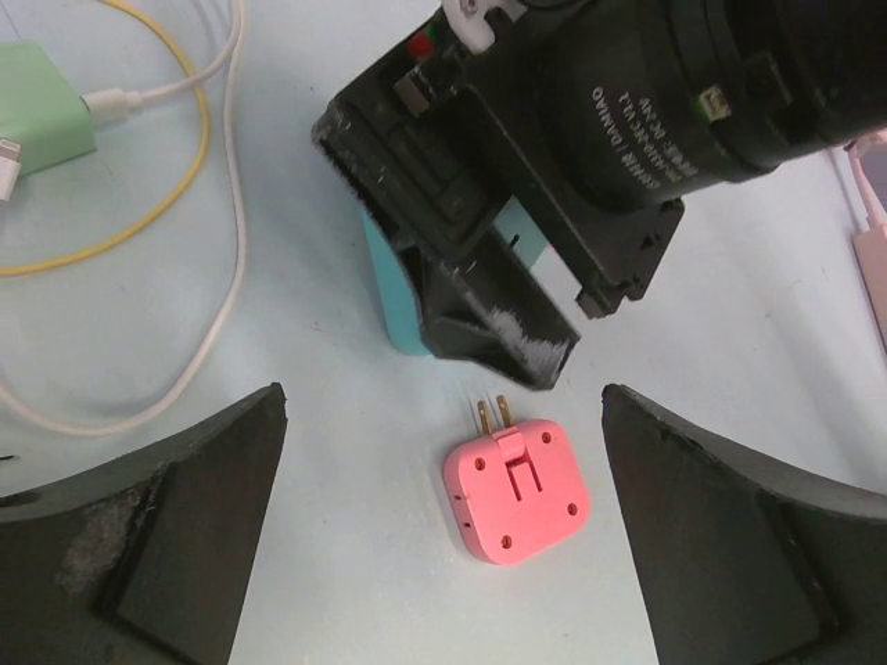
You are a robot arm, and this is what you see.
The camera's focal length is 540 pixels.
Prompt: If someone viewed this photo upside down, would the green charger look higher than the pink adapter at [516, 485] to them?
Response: no

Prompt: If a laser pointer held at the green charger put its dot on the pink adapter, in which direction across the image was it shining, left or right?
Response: right

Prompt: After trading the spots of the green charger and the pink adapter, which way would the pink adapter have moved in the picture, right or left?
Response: left

